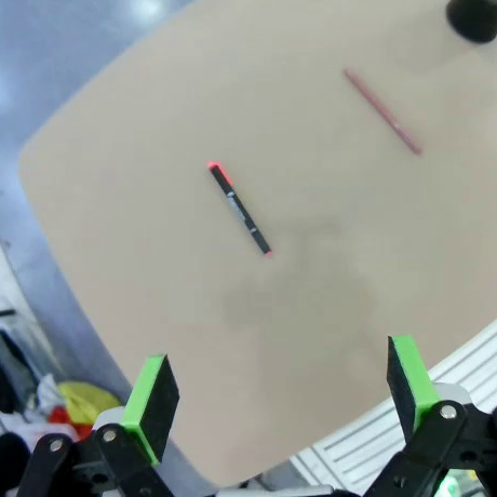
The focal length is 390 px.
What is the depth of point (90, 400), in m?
1.34
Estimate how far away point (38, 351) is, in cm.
157.4
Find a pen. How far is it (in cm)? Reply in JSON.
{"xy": [213, 166], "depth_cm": 47.6}
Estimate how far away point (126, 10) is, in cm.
151.9
